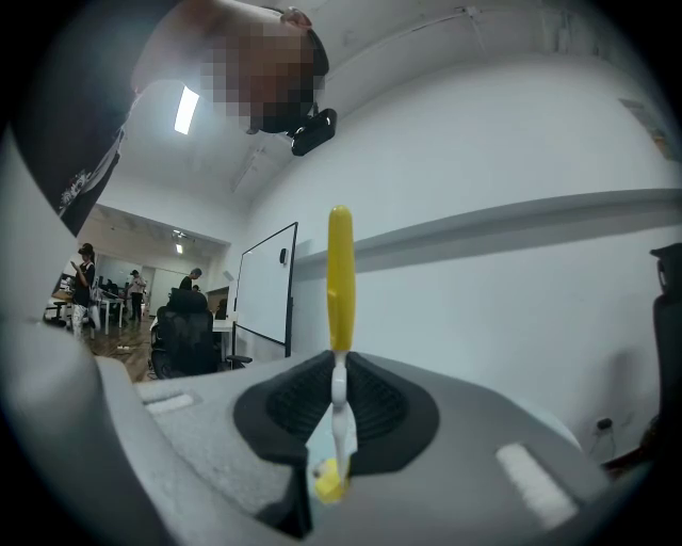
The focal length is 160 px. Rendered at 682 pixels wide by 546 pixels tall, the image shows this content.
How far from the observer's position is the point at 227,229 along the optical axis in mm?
2586

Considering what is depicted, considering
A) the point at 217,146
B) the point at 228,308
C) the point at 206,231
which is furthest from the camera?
the point at 228,308

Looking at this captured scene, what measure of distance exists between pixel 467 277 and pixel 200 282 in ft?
18.144

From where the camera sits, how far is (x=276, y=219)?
1927mm

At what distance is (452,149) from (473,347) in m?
1.110

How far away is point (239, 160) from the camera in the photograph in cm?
211.2

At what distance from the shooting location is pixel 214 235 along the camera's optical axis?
7.891 ft

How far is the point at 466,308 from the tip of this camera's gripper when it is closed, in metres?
0.887

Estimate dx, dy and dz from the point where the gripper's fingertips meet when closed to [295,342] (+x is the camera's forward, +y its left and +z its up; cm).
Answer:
(138.7, 45.6, -66.5)

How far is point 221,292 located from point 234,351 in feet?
6.770

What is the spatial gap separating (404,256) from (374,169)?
27.08 inches

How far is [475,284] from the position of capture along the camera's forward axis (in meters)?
0.689

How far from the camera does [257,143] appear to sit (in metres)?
1.863

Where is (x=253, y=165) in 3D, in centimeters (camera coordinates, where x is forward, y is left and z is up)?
(212.3, 143.4, 169.9)

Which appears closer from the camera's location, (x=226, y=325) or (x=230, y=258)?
(x=226, y=325)

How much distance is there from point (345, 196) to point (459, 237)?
2.810 ft

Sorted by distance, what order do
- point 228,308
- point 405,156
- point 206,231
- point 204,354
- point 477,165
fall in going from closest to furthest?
point 477,165 < point 405,156 < point 204,354 < point 206,231 < point 228,308

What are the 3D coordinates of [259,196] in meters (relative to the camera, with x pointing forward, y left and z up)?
(2.696, 1.567, 1.413)

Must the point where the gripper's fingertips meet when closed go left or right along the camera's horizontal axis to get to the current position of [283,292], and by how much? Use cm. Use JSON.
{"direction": "left", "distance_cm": 44.0}

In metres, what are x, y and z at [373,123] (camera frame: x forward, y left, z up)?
(1.178, -0.295, 1.391)

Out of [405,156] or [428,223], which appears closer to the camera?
[428,223]

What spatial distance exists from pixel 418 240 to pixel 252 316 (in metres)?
1.646

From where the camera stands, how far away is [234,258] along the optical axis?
104.45 inches

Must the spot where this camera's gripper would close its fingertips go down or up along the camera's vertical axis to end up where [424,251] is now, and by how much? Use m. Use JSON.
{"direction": "up", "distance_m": 0.174}

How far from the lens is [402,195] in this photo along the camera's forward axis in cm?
88.8

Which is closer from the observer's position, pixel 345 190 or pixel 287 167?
pixel 345 190

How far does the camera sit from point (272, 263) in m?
1.395
